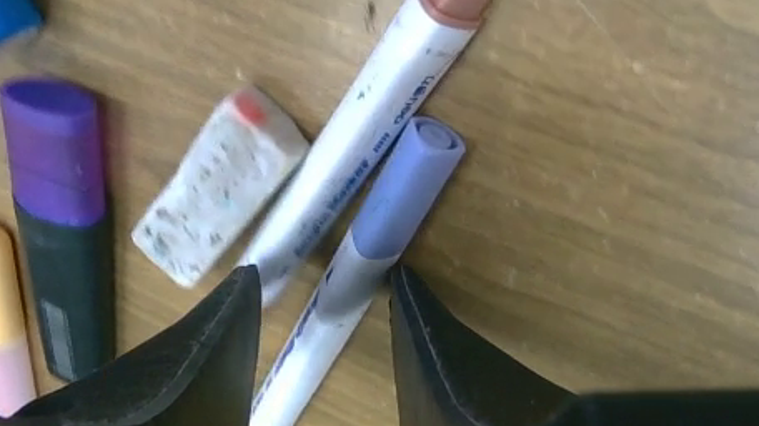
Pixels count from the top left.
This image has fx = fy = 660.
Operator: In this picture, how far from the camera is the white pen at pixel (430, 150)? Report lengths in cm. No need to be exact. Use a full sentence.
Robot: The white pen at pixel (430, 150) sits 12 centimeters from the camera.
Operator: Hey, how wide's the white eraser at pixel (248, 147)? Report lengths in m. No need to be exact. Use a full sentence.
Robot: For the white eraser at pixel (248, 147), the width is 0.02 meters.
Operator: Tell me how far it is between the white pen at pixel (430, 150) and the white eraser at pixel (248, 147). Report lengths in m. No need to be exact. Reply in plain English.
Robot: Straight-line distance, the white pen at pixel (430, 150) to the white eraser at pixel (248, 147): 0.04 meters.
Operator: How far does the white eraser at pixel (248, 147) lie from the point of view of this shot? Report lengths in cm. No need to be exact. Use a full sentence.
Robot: The range from the camera to the white eraser at pixel (248, 147) is 14 centimeters.
